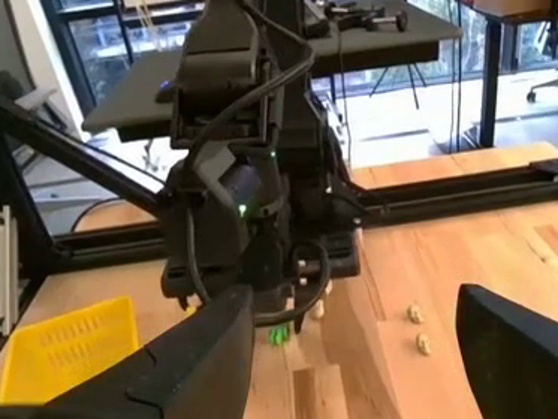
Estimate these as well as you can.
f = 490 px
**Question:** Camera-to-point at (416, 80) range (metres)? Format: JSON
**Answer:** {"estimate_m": 3.39}

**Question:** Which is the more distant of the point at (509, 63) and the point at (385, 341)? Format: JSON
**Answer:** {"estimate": "point at (509, 63)"}

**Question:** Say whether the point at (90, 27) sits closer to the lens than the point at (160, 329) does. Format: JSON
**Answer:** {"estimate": false}

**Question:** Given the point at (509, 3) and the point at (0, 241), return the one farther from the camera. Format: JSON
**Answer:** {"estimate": "point at (509, 3)"}

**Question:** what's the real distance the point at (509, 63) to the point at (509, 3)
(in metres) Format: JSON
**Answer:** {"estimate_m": 1.49}

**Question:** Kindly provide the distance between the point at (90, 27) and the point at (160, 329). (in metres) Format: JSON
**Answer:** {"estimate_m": 3.31}

